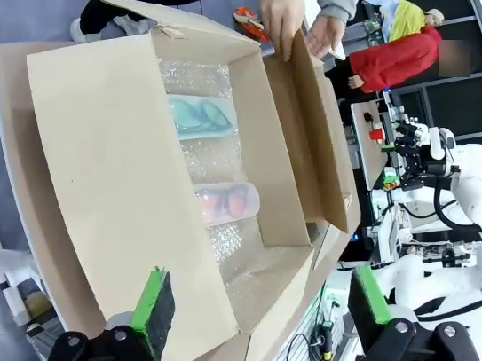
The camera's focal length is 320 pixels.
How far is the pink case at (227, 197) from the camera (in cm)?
51.5
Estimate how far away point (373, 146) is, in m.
2.457
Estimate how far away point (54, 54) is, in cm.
23.3
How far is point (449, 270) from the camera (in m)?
1.014
